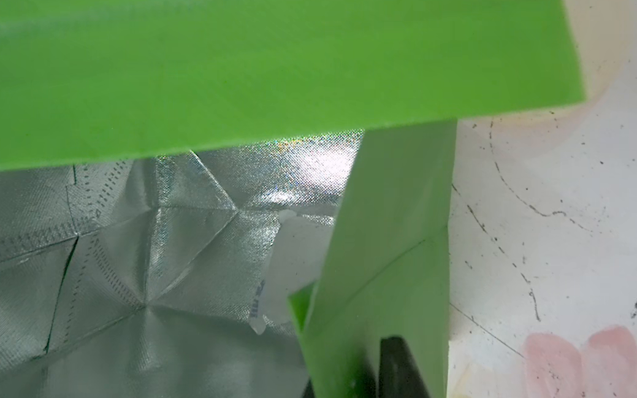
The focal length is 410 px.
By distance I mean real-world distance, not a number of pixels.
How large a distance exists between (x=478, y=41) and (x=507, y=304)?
0.873 ft

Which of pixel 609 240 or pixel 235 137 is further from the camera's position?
pixel 609 240

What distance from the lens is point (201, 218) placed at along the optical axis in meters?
0.333

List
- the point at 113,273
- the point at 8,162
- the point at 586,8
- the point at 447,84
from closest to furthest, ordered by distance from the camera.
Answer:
the point at 447,84
the point at 8,162
the point at 586,8
the point at 113,273

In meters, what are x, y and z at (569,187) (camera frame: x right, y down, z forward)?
(0.171, -0.007, 0.267)

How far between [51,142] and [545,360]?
0.298 m

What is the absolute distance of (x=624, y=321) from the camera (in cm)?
25.9

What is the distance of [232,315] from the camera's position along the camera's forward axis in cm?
32.2

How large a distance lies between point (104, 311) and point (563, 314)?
307mm

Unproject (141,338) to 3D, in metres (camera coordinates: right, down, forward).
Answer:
(-0.117, 0.085, 0.312)

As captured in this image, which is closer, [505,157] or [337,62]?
[337,62]

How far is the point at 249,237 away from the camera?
0.323 meters

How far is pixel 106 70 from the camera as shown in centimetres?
6.7

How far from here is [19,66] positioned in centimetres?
7.1

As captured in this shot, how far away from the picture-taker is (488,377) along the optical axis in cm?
28.6

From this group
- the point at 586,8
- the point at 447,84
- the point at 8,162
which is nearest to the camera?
the point at 447,84

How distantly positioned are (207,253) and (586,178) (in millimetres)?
275

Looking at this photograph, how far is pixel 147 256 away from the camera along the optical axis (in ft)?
1.099

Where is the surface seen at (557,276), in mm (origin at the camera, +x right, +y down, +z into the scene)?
(159, 47, 271)

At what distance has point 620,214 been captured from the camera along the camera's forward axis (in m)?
0.258

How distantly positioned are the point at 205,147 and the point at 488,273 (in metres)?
0.263

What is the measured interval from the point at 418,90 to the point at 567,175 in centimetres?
26.3
